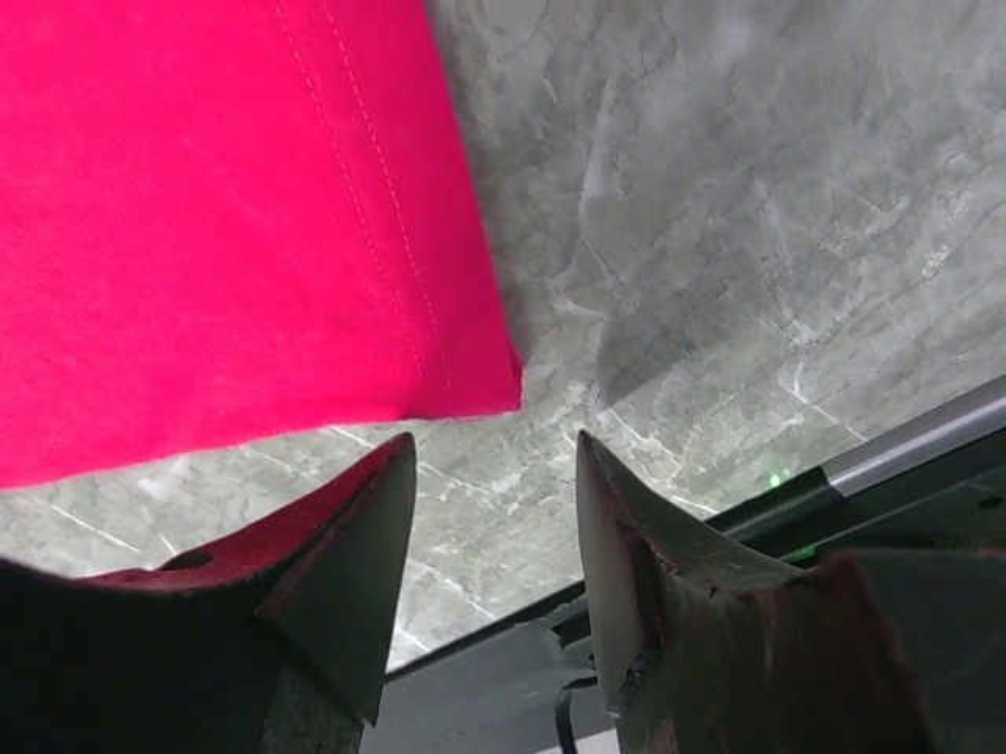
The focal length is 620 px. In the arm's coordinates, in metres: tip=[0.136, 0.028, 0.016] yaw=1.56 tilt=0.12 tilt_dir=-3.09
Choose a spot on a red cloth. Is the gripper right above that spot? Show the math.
Red cloth: pixel (242, 242)
Spot straight below the gripper: (495, 416)
Offset right in the image ≈ -0.049 m
Offset up in the image ≈ 0.051 m
Image right, in the arm's axes = (cos(yaw), sin(yaw)) = (cos(1.56), sin(1.56)) = (0.011, 1.000)
Image up, in the arm's axes = (-sin(yaw), cos(yaw)) = (-1.000, 0.011)
Move = offset right × image right + offset up × image up = -0.049 × (0.011, 1.000) + 0.051 × (-1.000, 0.011) = (-0.052, -0.048) m
Goal = tip + move = (0.136, 0.028) + (-0.052, -0.048) = (0.084, -0.020) m
Distance to move = √((-0.052)² + (-0.048)²) = 0.071 m
Lined up (within 0.02 m)? 0.071 ≥ 0.02, so no
